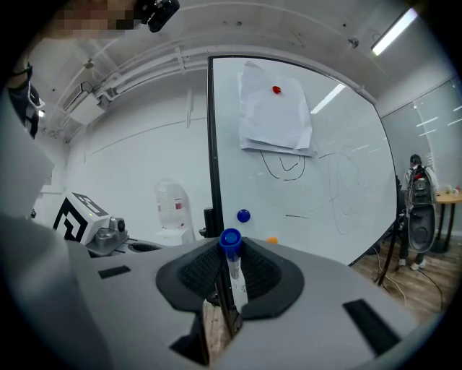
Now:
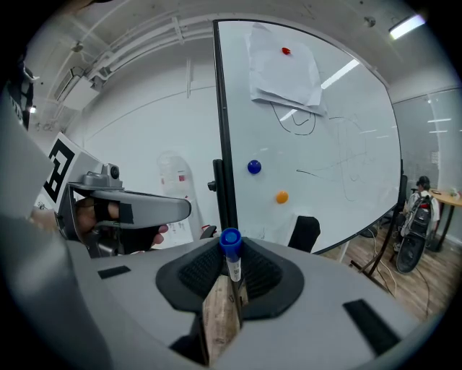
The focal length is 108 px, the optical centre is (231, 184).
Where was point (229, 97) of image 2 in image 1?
[219, 146]
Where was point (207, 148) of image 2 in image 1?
[204, 177]
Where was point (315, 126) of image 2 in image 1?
[304, 169]
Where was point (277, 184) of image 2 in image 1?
[266, 230]
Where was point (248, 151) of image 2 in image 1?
[238, 201]
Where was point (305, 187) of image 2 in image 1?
[295, 230]
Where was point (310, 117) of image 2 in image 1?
[300, 160]
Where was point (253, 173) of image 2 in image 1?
[242, 222]
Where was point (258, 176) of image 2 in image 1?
[247, 224]
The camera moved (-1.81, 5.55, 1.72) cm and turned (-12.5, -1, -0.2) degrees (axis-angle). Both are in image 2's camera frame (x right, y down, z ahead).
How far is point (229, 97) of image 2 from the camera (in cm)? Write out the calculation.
In image 1: (219, 146)
Lens distortion: too large to triangulate
Depth ≈ 20.9 cm
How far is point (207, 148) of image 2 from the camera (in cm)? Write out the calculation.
In image 1: (204, 177)
Lens distortion: small
With the camera's turn undone = (204, 177) rotated by (12.5, 1, 0.2) degrees = (205, 153)
Shift in y = 153 - 148 = 5 px, too small to triangulate
Depth ≈ 117.7 cm
